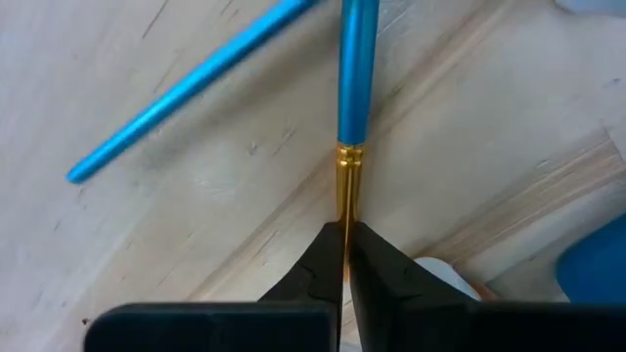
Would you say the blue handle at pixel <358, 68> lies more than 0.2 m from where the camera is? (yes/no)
No
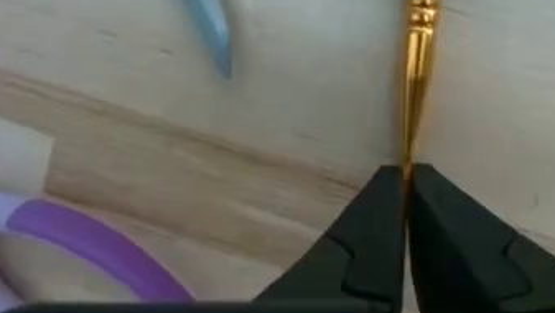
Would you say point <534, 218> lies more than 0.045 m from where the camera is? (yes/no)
Yes
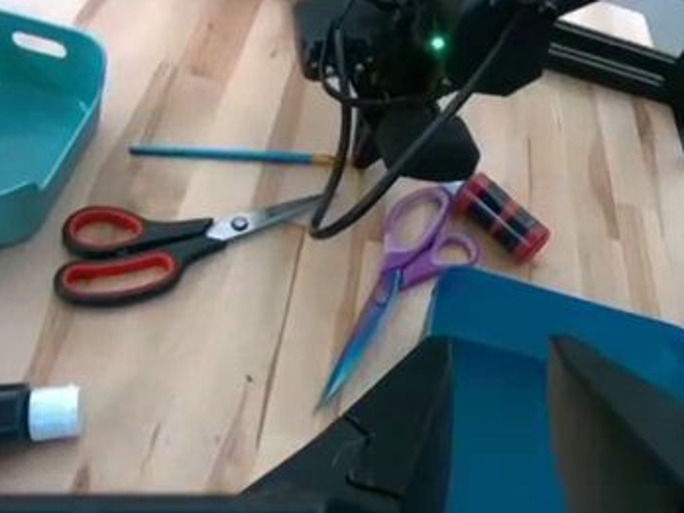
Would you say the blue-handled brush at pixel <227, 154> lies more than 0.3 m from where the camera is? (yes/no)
Yes
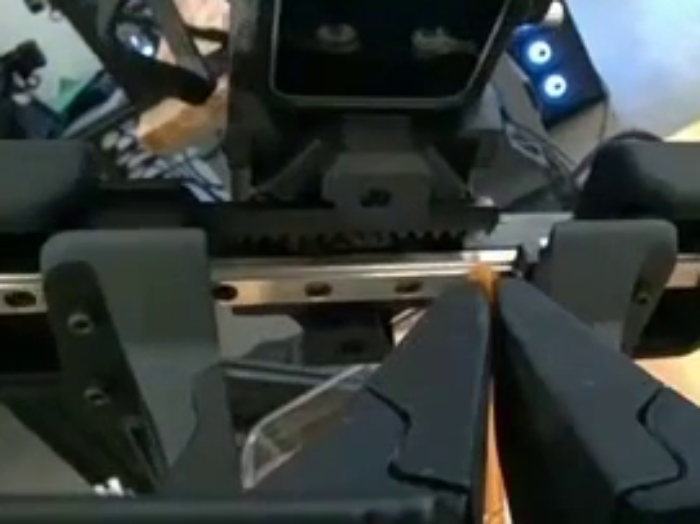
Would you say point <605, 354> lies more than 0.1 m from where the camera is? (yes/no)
No
